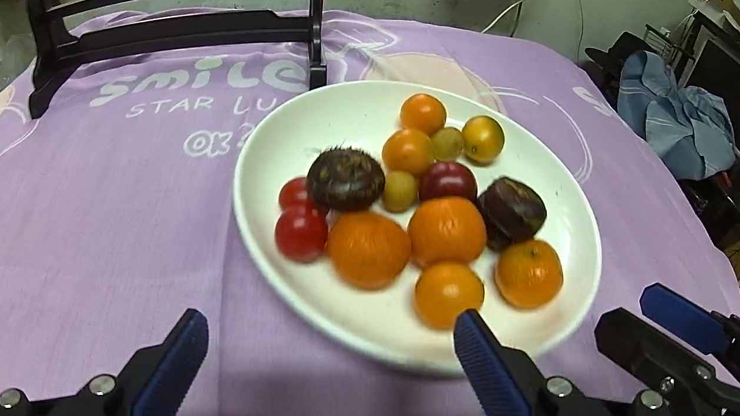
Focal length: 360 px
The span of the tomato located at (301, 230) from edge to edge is 2.7 cm.
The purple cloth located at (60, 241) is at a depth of 19.9 cm.
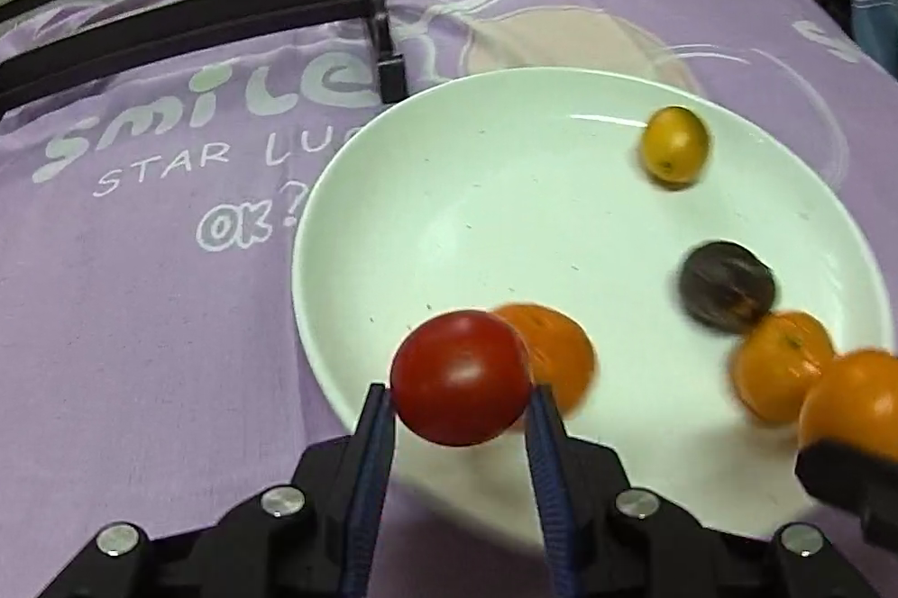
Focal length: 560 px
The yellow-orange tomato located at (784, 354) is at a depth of 17.0 cm.
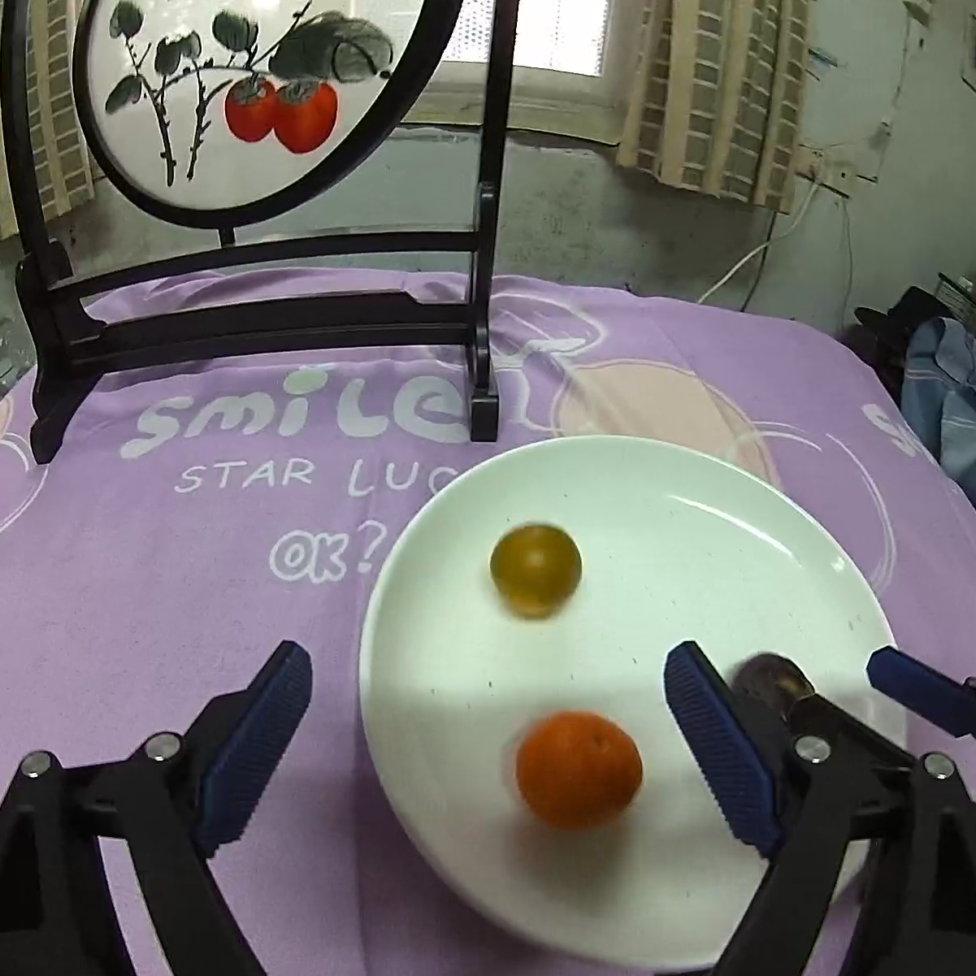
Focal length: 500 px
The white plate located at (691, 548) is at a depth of 25.0 cm.
